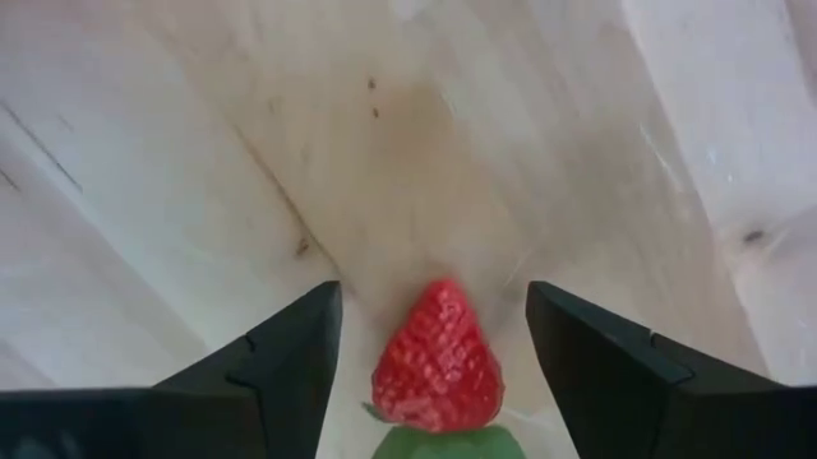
Let me know the depth of the counter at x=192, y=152. Reply in plain English.
That's 9.9 cm.
Can you estimate how wide the small red strawberry actually is? Reply in plain English.
Close to 3.1 cm.
How far is the small red strawberry at x=435, y=357 to the counter? Reply in plain English.
Looks like 7.7 cm.
